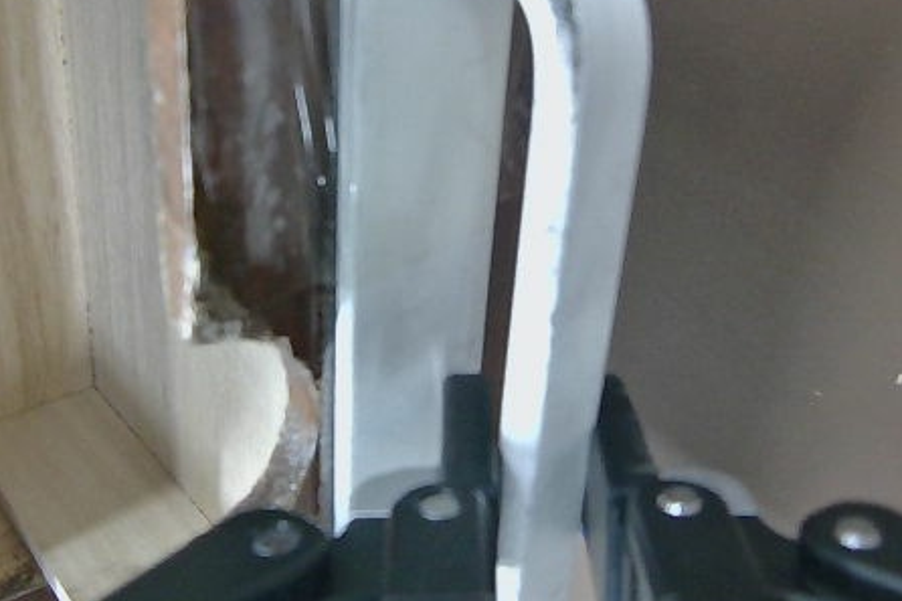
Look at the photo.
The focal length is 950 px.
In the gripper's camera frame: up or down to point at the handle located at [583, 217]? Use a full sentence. Seen from the hand camera, aiming at the handle located at [583, 217] calls for a shift up.
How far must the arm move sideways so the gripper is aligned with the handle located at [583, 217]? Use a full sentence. The lateral move that lines the hand up with the handle located at [583, 217] is 0.003m right.
